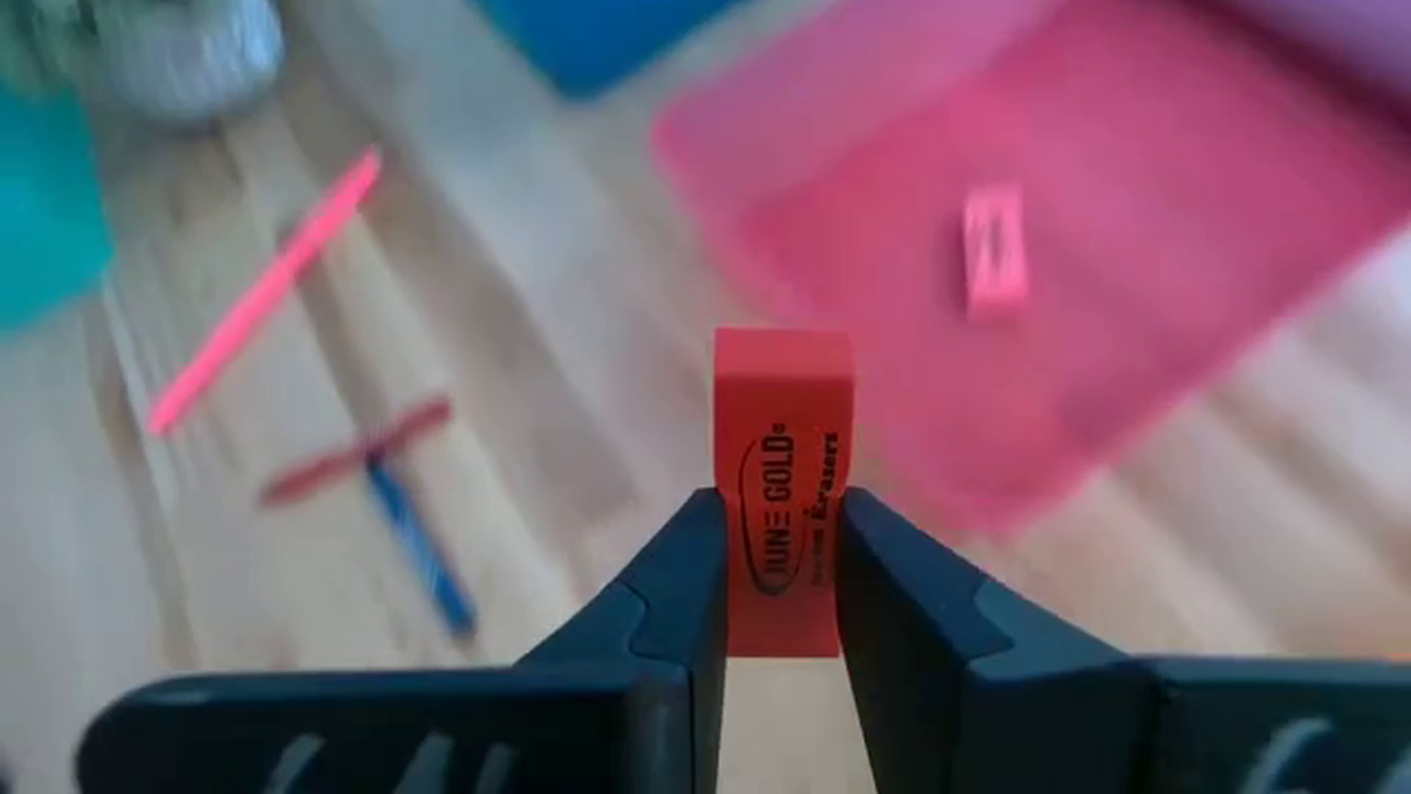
**From end to end, how long is the red eraser at [785, 378]? Answer in a sentence.**
The maximum extent of the red eraser at [785, 378] is roughly 4.8 cm.

**Not the length, the width: how wide is the red eraser at [785, 378]? Answer in a sentence.**
The red eraser at [785, 378] measures 1.7 cm across.

**At what distance from the camera does the red eraser at [785, 378] appear? Answer in a sentence.**
The camera is separated from the red eraser at [785, 378] by 9.3 cm.

**Can you tell how far the pencil at [419, 543] is from the camera? Answer in a sentence.**
The distance between the lens and the pencil at [419, 543] is 27.4 cm.

